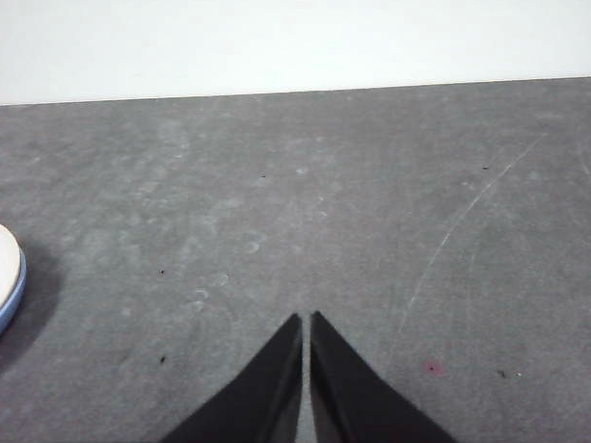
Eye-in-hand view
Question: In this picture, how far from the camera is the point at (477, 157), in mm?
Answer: 463 mm

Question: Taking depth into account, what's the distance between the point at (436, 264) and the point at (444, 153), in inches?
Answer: 7.7 in

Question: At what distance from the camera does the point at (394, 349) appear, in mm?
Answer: 259 mm

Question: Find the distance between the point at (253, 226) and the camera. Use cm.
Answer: 38.2 cm

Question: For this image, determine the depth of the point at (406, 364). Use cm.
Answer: 25.0 cm

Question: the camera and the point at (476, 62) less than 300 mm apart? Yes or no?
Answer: no

